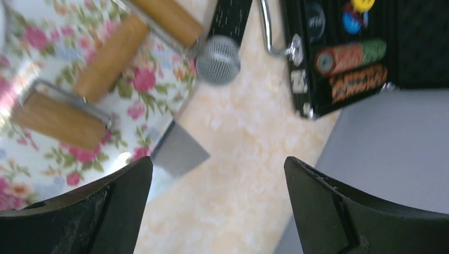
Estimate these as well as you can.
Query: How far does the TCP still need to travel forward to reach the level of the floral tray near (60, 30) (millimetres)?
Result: 120 mm
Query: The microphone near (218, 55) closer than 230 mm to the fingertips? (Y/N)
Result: Y
